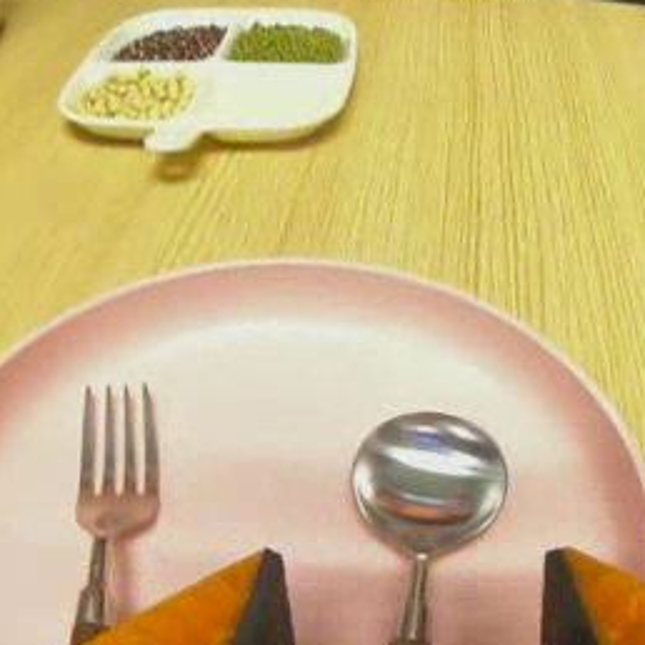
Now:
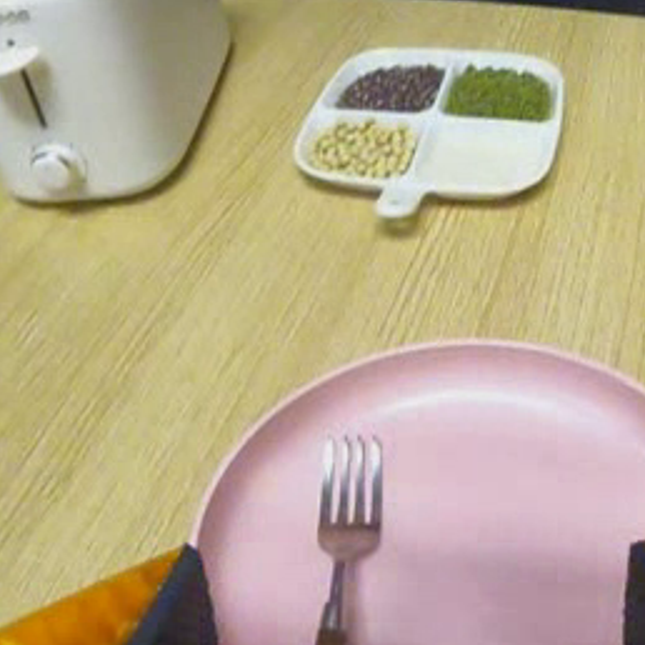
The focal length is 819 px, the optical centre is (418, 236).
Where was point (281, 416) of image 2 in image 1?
[20, 359]
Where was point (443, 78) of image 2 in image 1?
[226, 34]
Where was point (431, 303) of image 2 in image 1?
[211, 245]
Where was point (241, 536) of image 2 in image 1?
out of view
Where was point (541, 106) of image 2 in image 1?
[332, 52]
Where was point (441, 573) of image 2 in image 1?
[242, 547]
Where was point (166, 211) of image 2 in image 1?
out of view
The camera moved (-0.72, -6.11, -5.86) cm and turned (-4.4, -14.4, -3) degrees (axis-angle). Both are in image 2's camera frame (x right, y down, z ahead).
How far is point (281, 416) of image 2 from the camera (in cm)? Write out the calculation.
Match in image 1: (20, 359)
Lens distortion: too large to triangulate
Depth ≈ 30.9 cm
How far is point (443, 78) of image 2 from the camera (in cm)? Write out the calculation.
Match in image 1: (226, 34)
Lens distortion: too large to triangulate
Depth ≈ 53.5 cm
